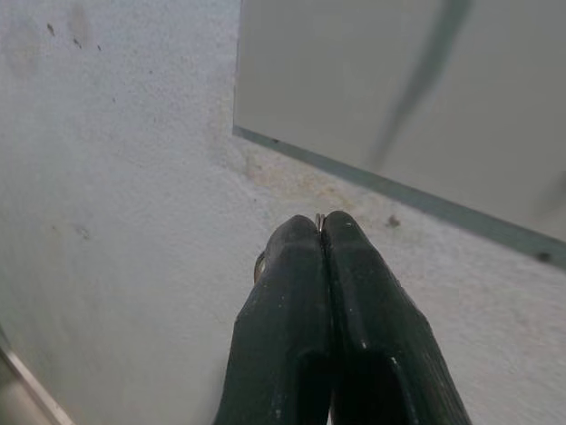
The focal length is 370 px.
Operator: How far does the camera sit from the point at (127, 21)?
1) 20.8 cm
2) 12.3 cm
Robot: 1
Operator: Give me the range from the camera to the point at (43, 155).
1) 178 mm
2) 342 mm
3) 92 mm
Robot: 2
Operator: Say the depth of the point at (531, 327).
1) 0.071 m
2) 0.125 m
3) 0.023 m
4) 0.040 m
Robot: 2
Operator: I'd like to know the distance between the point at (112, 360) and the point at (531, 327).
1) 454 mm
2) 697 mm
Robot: 1
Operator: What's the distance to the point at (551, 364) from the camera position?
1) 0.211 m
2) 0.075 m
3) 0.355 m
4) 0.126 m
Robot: 4
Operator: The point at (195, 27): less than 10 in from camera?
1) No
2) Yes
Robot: 2
